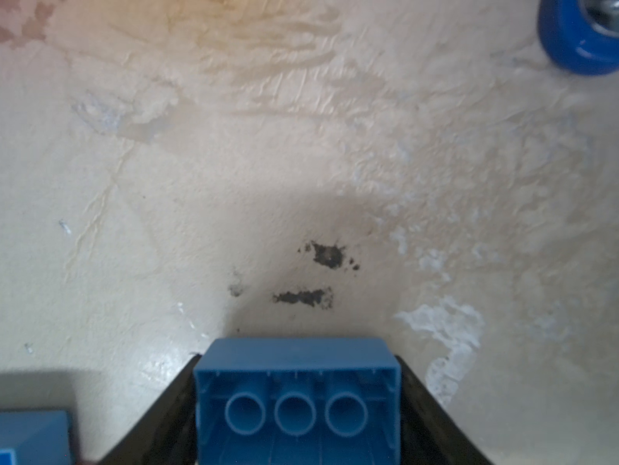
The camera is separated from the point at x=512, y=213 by 10.1 cm.
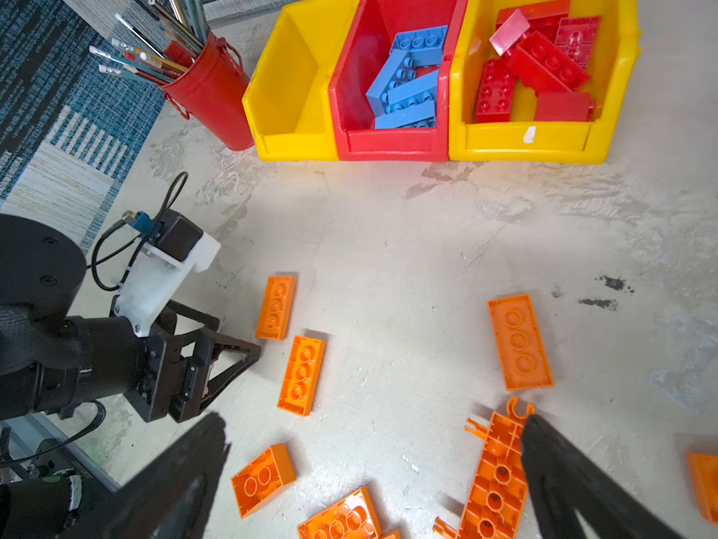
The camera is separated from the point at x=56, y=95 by 54.1 cm.
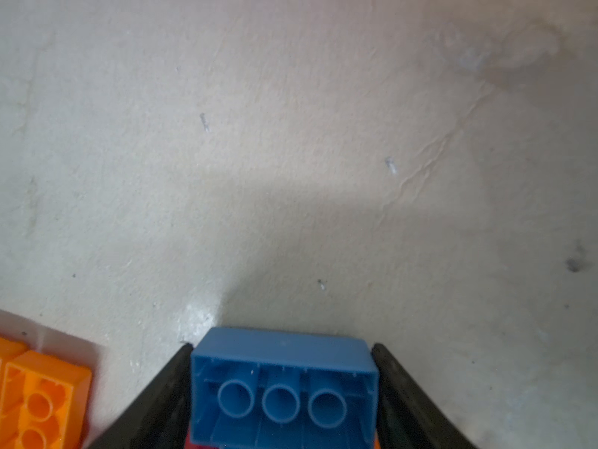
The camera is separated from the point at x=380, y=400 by 8.6 cm.
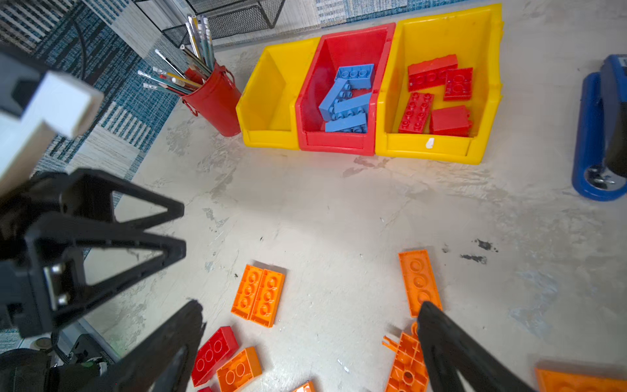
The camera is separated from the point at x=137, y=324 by 38.4 cm.
